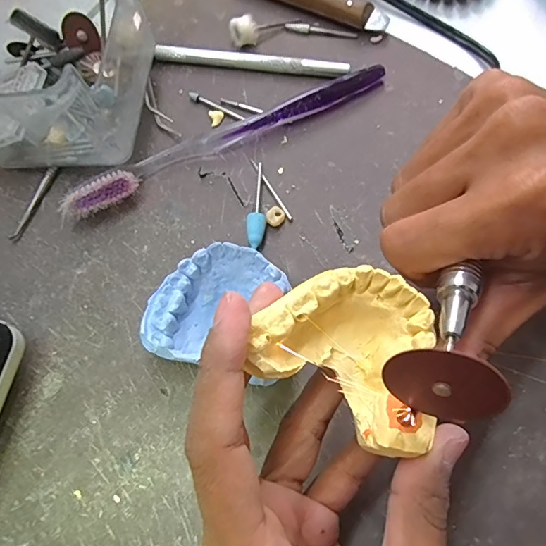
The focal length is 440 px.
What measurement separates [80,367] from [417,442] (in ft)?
0.53

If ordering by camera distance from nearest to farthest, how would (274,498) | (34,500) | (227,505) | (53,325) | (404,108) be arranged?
(227,505)
(274,498)
(34,500)
(53,325)
(404,108)

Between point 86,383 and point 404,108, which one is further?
point 404,108

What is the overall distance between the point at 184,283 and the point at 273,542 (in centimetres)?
11.5

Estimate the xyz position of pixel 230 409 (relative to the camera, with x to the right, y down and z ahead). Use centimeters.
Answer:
(-1.2, 3.9, 12.3)

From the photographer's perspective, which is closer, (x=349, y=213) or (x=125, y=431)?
(x=125, y=431)

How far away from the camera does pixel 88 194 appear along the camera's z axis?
0.23 metres

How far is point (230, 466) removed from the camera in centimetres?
12.0

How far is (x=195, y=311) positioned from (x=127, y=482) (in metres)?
0.08

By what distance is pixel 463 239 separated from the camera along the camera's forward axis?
14.2 cm

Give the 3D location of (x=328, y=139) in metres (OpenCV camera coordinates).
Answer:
(0.032, -0.075, 0.253)

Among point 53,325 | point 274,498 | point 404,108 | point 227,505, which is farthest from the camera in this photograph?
point 404,108

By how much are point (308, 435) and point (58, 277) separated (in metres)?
0.15

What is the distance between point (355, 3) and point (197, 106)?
111 millimetres

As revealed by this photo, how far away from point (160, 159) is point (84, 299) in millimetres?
86

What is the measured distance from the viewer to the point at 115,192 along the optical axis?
9.15 inches

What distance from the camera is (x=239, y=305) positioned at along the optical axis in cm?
13.1

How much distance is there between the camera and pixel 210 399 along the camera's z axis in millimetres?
123

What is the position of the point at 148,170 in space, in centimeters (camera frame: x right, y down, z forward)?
(-6.9, -5.6, 24.9)

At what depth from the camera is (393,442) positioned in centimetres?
13.8

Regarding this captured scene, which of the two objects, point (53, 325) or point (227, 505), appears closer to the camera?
point (227, 505)

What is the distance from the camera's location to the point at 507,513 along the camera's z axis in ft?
0.63

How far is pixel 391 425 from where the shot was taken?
14.2 centimetres
